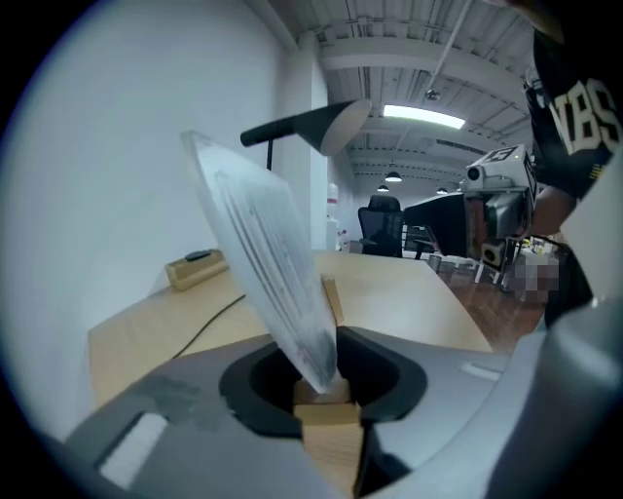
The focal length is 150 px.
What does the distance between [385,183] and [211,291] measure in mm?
4952

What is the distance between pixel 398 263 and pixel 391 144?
4.100m

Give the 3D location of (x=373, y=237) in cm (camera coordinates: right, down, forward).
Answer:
(56.9, -15.9, 139.2)

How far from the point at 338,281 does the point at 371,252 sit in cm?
101.1

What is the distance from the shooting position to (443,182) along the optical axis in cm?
350.8

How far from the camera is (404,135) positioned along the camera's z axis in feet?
7.504

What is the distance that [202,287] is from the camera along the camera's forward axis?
43.9cm

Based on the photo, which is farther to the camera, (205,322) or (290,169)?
(290,169)

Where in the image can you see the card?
[269, 262]

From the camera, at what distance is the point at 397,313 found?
0.339m

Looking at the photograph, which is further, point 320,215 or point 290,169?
point 320,215

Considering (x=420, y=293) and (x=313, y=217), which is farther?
(x=313, y=217)

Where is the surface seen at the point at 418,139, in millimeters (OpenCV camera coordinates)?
(2411, -2676, 2536)

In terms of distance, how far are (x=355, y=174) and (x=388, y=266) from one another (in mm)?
4434

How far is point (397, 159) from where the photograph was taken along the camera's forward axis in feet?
11.269

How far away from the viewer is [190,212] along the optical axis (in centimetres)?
49.3

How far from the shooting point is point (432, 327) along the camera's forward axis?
0.275 meters

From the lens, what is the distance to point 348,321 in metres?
0.322
